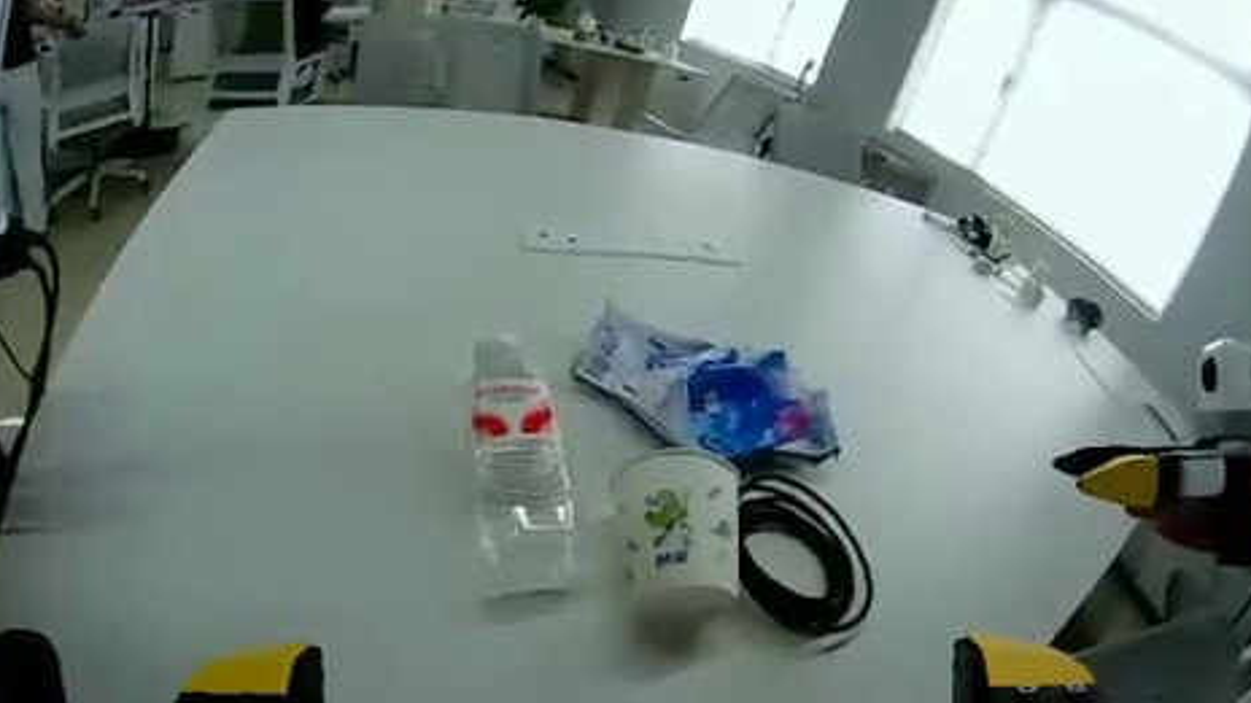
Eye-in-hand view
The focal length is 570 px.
What displacement of the blue plastic packet near column 740, row 405, in camera-frame left/right, up/down and forward/back, would make it coincide with the paper cup near column 672, row 494? Report lengths in centimetres. Positive means right and down and forward.
[-5.9, 4.5, -13.4]
Is the width of the paper cup shorter than 4 cm? Yes or no?
no
